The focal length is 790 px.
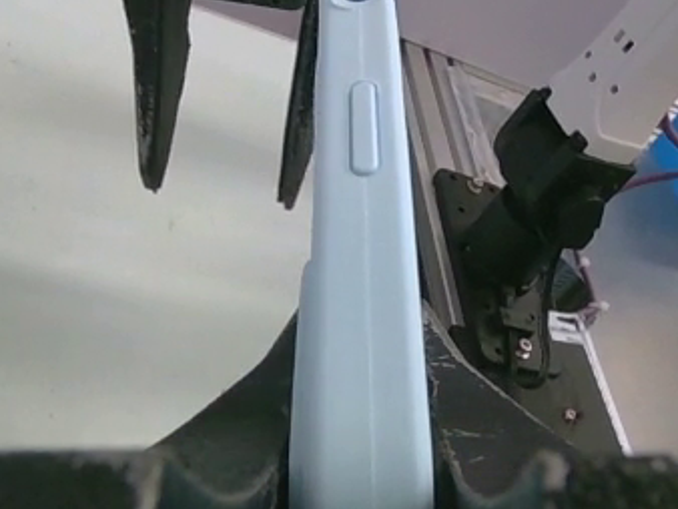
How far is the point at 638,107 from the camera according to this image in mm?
471

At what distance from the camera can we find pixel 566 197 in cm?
51.6

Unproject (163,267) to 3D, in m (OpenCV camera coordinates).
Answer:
(-0.106, 0.007, 0.482)

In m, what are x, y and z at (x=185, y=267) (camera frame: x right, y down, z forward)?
(-0.094, 0.008, 0.490)

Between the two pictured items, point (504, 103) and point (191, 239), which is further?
point (504, 103)

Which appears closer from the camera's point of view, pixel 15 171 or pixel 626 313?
pixel 15 171

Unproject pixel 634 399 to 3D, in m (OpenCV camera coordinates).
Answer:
(0.227, 0.111, 0.596)

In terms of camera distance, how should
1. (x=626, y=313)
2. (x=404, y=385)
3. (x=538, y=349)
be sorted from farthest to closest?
(x=626, y=313) > (x=538, y=349) > (x=404, y=385)

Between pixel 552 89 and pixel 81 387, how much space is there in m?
0.34

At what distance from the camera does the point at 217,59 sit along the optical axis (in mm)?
658

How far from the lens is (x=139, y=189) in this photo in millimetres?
517

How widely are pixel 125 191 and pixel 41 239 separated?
2.79 inches

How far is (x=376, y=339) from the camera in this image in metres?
0.08

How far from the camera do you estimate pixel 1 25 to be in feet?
1.85

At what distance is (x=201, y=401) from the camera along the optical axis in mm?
431

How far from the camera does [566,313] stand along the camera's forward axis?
2.067 ft

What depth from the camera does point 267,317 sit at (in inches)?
19.38

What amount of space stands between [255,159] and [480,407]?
1.684ft

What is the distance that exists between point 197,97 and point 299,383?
21.85 inches

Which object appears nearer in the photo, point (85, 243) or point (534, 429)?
point (534, 429)

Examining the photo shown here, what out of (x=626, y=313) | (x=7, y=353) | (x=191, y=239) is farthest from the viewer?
(x=626, y=313)

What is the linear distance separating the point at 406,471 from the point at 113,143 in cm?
49.7

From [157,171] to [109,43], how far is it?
0.41 meters
